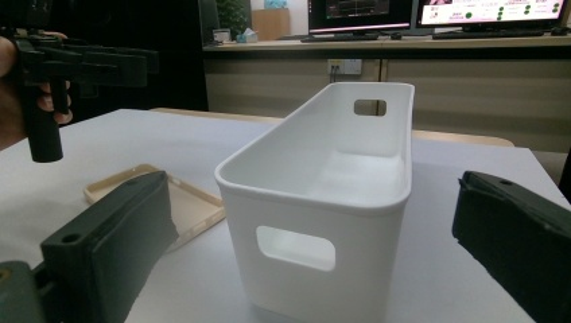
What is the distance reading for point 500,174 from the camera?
338 millimetres

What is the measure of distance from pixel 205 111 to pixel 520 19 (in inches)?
62.17

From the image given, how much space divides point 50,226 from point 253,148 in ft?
0.788

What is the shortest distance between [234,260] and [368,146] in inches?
9.40

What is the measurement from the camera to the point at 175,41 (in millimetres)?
1429

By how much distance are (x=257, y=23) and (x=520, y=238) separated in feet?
16.278

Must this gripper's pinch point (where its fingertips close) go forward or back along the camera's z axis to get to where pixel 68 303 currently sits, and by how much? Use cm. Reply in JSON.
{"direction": "back", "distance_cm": 5.6}

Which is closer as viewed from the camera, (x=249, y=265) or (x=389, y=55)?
(x=249, y=265)

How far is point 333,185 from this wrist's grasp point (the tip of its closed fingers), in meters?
0.220

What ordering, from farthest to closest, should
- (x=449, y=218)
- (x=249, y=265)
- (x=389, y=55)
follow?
(x=389, y=55), (x=449, y=218), (x=249, y=265)

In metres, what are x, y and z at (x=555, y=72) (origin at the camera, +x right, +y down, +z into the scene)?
(1.104, -0.365, 1.182)

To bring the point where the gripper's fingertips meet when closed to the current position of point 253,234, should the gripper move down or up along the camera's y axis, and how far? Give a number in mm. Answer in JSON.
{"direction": "down", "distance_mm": 31}

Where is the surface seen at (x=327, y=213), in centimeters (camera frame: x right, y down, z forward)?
(1.9, 2.3, 12.9)

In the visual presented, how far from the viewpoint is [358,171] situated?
352mm

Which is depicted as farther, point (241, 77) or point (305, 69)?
point (241, 77)

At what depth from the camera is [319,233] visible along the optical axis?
0.137 m

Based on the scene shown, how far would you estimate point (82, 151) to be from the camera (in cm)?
46.3

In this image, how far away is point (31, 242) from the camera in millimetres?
265

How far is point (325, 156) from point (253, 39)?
186.6cm

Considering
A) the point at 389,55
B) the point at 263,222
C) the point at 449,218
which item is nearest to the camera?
the point at 263,222

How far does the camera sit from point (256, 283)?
0.177 metres

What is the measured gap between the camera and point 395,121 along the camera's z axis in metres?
0.369

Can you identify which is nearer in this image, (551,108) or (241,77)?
(551,108)

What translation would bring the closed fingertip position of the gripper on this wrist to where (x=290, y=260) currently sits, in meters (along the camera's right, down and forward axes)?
(-0.006, 0.045, 0.044)

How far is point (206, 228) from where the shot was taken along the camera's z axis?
0.270 meters

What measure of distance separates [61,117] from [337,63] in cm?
136.6

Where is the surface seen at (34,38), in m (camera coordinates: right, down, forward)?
(-0.203, -0.100, 0.236)
